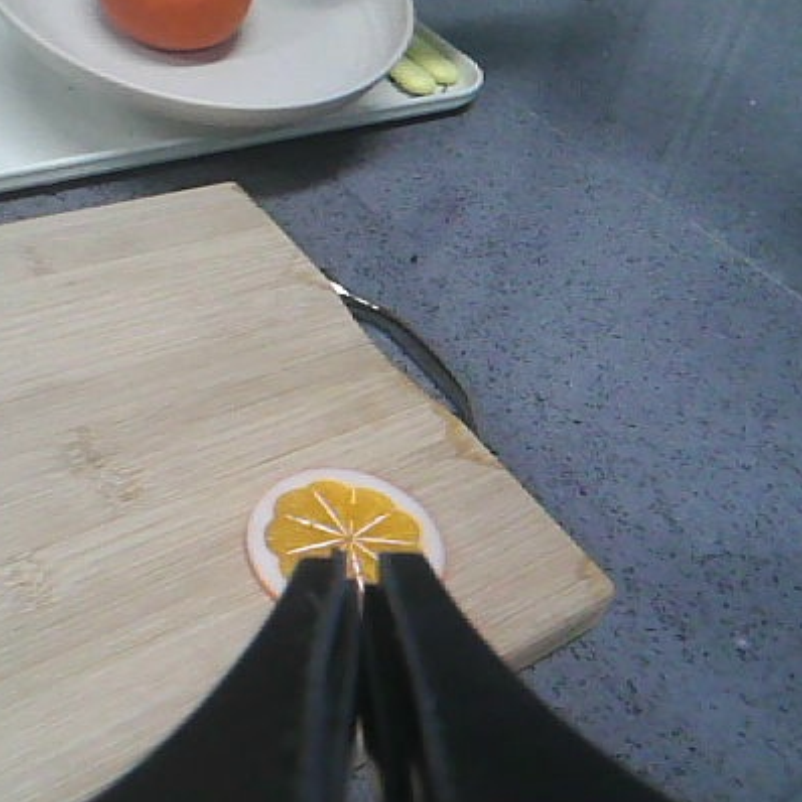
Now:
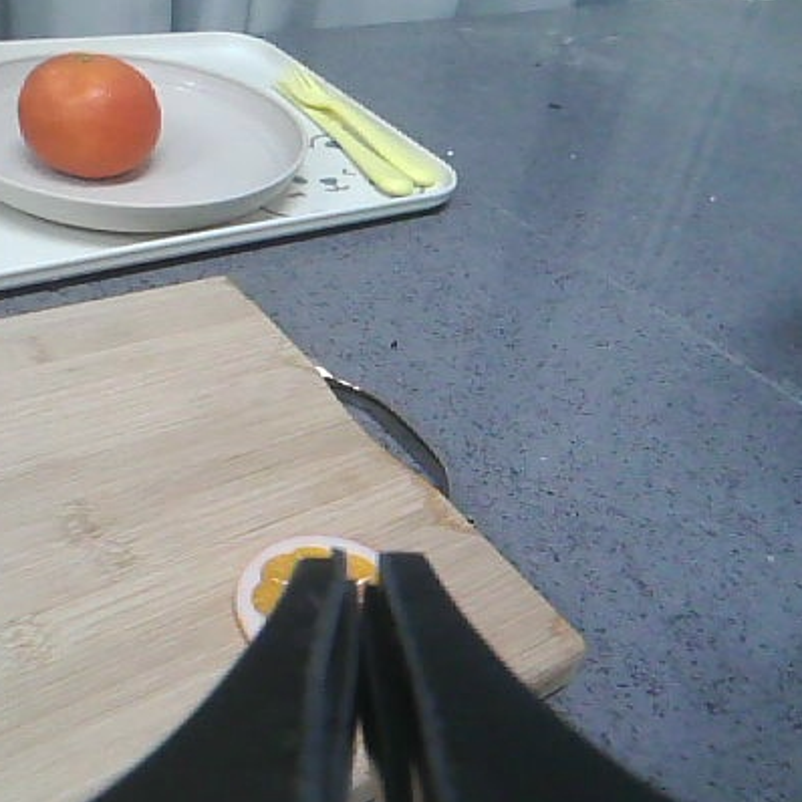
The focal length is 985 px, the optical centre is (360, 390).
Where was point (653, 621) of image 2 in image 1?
[684, 561]
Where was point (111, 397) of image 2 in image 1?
[114, 315]
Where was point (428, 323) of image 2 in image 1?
[449, 236]
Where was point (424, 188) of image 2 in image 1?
[446, 86]
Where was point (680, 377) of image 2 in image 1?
[715, 298]
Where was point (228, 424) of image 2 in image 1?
[238, 345]
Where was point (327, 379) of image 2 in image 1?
[343, 297]
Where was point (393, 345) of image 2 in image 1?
[413, 259]
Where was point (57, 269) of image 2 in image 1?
[62, 169]
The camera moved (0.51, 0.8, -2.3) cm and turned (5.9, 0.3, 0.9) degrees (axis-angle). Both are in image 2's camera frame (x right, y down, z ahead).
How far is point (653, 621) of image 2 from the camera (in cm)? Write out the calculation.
Match in image 1: (684, 561)
Lens distortion: small
Corrected for the turn = (684, 561) rotated by (-5.9, -0.3, -0.9) degrees = (689, 662)
Parallax in y = 662 - 621 = 41 px
Pixels from centre = 662 - 390 = 272 px
Depth = (focal length · move down - pixels from centre · move ahead) / parallax = (985 · 0.8 - 272 · (-2.3)) / 41 = (788 - (-625.6)) / 41 = 1413.6 / 41 = 34.5 cm
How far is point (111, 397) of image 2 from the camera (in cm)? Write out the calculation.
Match in image 1: (114, 315)
Lens distortion: small
Corrected for the turn = (114, 315) rotated by (-5.9, -0.3, -0.9) degrees = (109, 420)
Parallax in y = 420 - 397 = 23 px
Pixels from centre = 420 - 390 = 30 px
Depth = (focal length · move down - pixels from centre · move ahead) / parallax = (985 · 0.8 - 30 · (-2.3)) / 23 = (788 - (-69)) / 23 = 857 / 23 = 37.3 cm
